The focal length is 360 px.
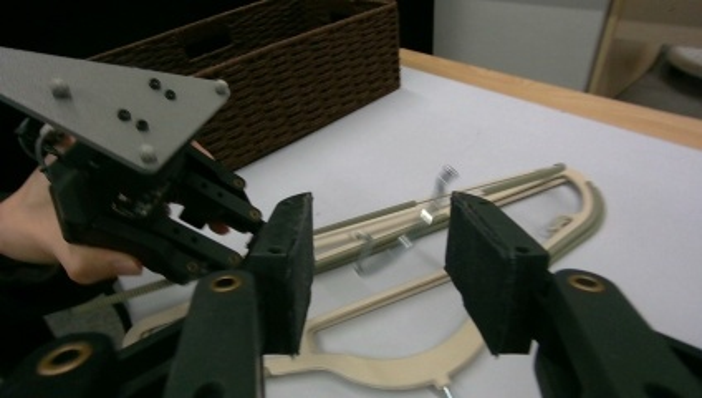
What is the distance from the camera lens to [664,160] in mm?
336

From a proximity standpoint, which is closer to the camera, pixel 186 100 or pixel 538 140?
pixel 186 100

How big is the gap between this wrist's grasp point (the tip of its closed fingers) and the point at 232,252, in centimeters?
13.6

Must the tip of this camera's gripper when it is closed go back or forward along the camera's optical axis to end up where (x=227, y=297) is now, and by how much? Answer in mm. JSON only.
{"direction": "back", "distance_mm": 47}

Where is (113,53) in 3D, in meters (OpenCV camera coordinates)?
(-0.351, -0.214, 0.529)

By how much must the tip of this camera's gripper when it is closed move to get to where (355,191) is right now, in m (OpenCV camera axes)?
(-0.004, -0.014, 0.267)

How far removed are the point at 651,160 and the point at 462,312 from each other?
251 mm

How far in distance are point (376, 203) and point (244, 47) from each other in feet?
1.44

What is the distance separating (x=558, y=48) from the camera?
4.406ft

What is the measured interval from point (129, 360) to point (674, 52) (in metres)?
2.03

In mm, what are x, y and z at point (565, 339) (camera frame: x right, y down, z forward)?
(36, 24, 61)

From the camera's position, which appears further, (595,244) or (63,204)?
(595,244)

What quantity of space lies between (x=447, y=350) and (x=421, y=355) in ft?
0.06

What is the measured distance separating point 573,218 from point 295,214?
29.3 cm

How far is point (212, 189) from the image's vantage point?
8.68 inches

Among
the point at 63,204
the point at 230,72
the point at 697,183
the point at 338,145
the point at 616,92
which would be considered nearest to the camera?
the point at 63,204

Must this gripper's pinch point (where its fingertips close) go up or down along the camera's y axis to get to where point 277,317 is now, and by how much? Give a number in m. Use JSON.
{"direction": "down", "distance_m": 0.018}

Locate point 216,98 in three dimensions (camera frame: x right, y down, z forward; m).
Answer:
(-0.066, -0.049, 0.176)

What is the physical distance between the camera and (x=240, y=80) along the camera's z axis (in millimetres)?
400

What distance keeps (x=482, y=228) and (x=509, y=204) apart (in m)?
0.27

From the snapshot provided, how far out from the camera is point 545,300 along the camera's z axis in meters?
0.07

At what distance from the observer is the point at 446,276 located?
280 mm

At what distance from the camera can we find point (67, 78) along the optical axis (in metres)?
0.14

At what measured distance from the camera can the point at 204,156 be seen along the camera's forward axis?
0.22 m

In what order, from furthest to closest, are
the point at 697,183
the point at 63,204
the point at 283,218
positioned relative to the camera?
the point at 697,183 > the point at 63,204 > the point at 283,218

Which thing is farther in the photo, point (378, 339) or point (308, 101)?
point (308, 101)

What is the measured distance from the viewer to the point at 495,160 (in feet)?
1.25
